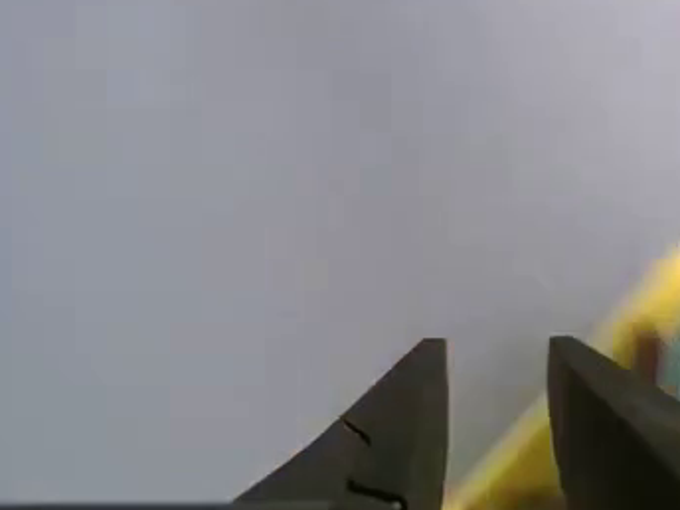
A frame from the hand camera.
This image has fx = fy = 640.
(1) what's the real distance point column 335, row 165 to point column 12, row 133
(in centimeters)
Solution: 15.5
(2) what depth is point column 327, row 84 at
(in centimeters)
Solution: 30.8
(3) Could you check if point column 501, row 0 is closer to the camera than 42 cm? True or false?
Solution: true
